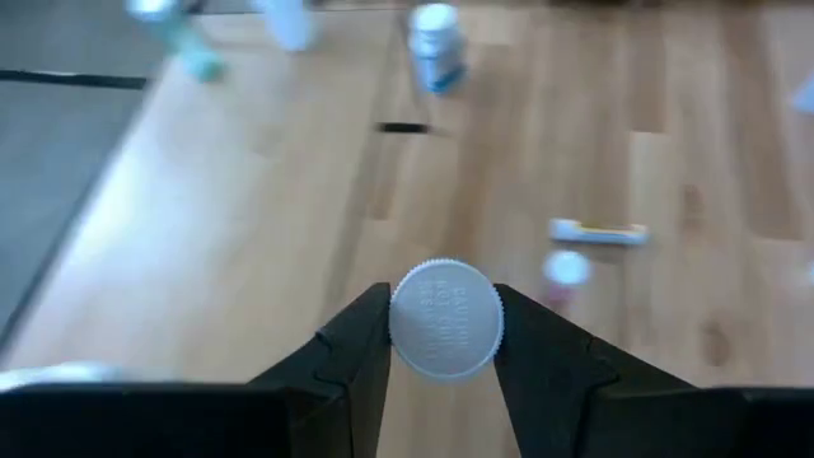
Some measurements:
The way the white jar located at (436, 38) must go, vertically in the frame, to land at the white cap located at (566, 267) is down.
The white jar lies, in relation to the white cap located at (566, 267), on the left side of it in the image.
